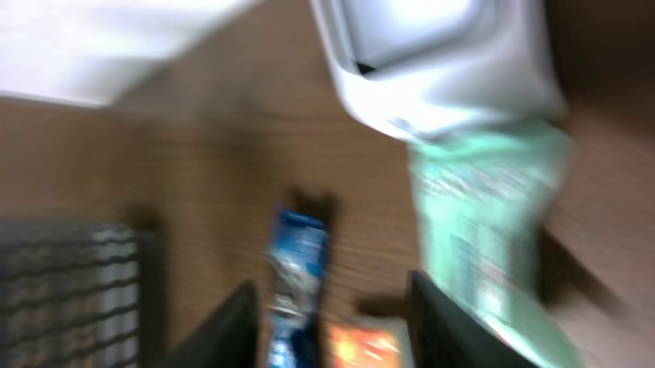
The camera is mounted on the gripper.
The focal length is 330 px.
How far ahead of the fingertips, in the direction they point, is the pale green packet located at (487, 174)? Use a full sentence. Ignoring sideways offset, the pale green packet located at (487, 174) is ahead of the fingertips along the gripper's axis by 7.4 centimetres.
In the photo, does the pale green packet located at (487, 174) appear to the left of the hand? nope
does the gripper's pointing line pass within 5 centimetres of the blue packet located at (299, 248) nope
Find the depth of the blue packet located at (299, 248). Use a full sentence. From the viewpoint of this photo, the blue packet located at (299, 248) is 25.0 centimetres away.
